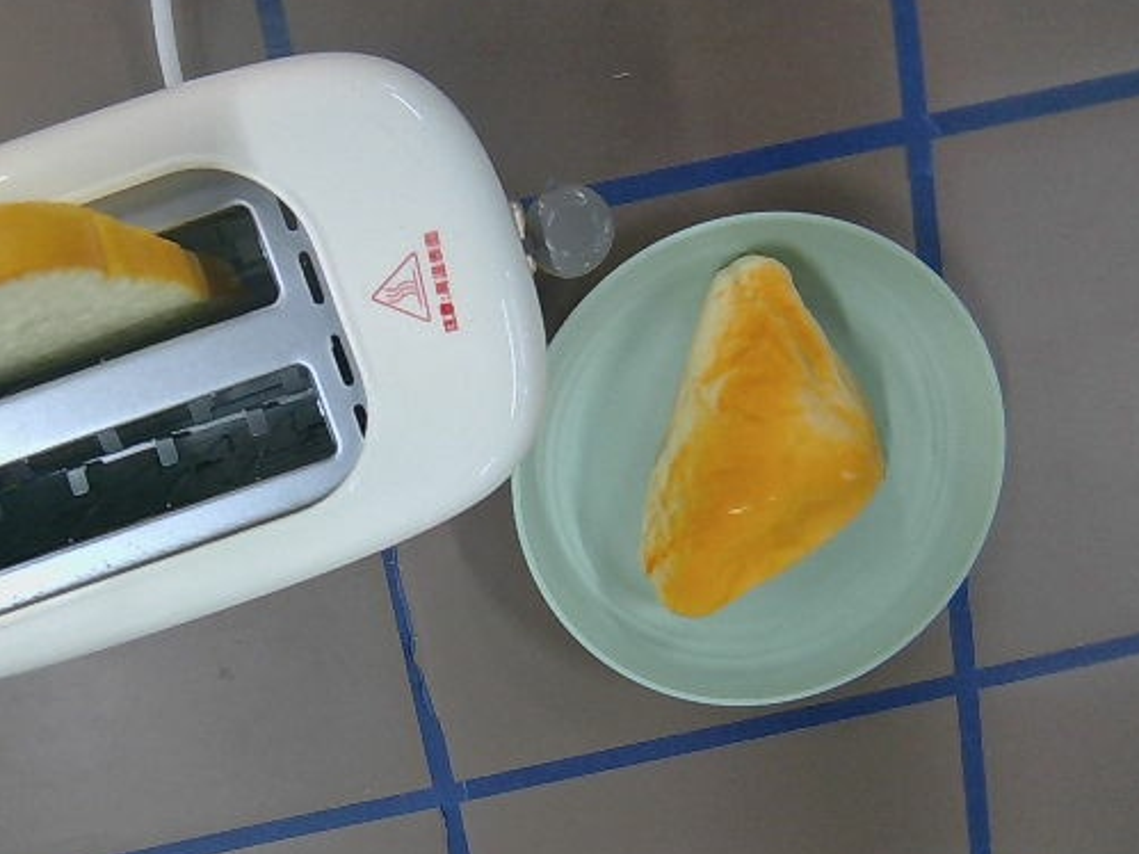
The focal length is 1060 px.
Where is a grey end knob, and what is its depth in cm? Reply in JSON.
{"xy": [574, 227], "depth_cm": 28.6}
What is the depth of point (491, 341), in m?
0.269
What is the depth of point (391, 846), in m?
0.476
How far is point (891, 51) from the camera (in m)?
0.409
